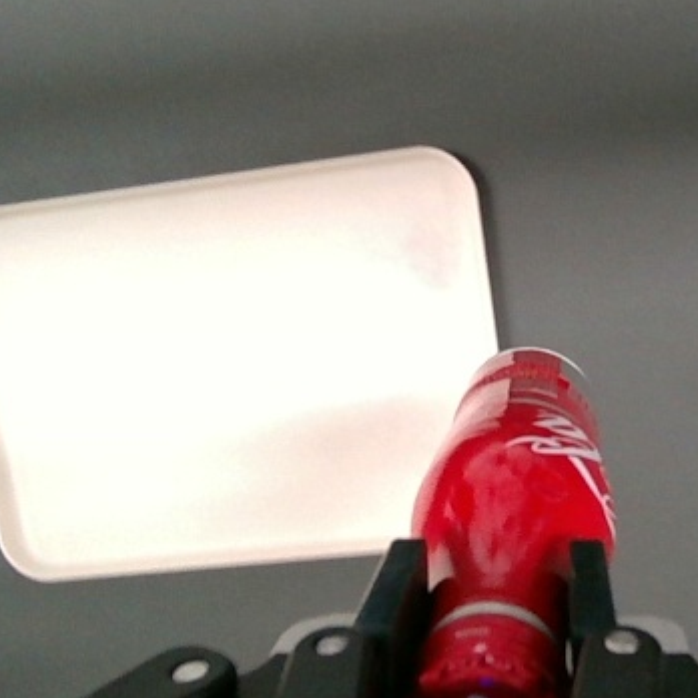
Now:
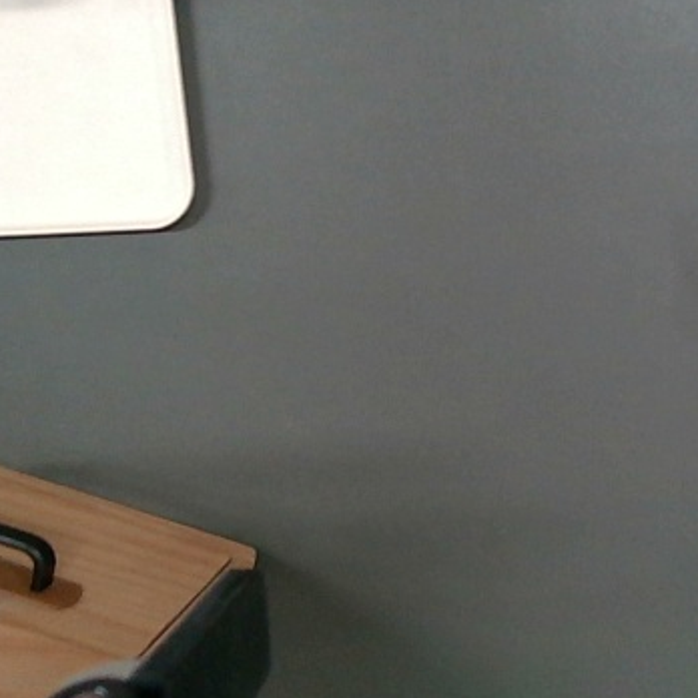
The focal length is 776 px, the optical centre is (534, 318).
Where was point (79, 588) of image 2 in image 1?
out of view
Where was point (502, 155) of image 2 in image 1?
out of view
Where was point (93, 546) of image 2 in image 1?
out of view
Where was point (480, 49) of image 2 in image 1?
out of view
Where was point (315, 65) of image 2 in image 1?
[655, 358]
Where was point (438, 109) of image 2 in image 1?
out of view
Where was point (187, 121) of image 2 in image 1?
hidden
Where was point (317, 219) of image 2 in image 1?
[660, 522]
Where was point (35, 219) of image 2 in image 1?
[347, 539]
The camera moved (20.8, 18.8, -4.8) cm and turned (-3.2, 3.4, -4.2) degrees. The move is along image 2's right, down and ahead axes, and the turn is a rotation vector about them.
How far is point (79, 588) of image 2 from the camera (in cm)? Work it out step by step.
Match in image 1: out of view, so can't triangulate
Estimated depth ≈ 50.7 cm
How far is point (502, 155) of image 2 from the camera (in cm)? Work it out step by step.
Match in image 1: out of view, so can't triangulate
Estimated depth ≈ 57.4 cm
